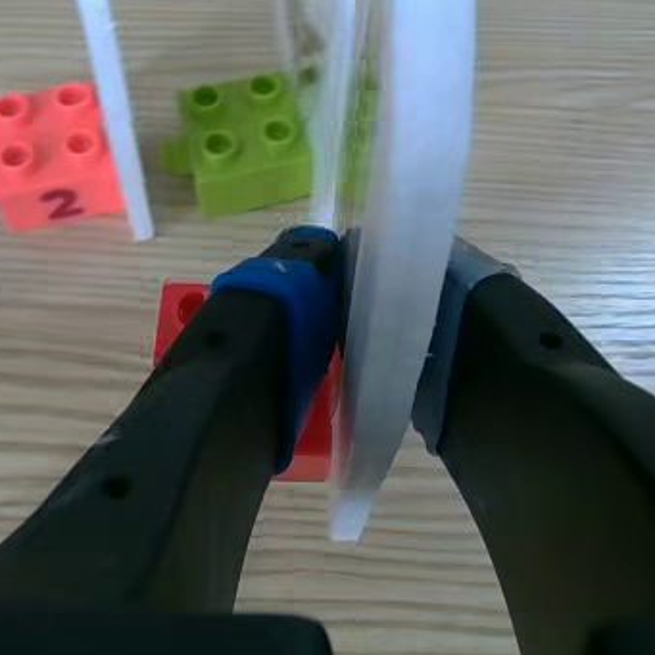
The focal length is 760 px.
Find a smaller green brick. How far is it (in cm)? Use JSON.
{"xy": [244, 150], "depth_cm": 19.2}
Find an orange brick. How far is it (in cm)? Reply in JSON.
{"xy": [48, 150], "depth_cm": 18.8}
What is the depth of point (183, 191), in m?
0.211
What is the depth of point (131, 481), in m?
0.084
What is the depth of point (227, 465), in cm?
10.2
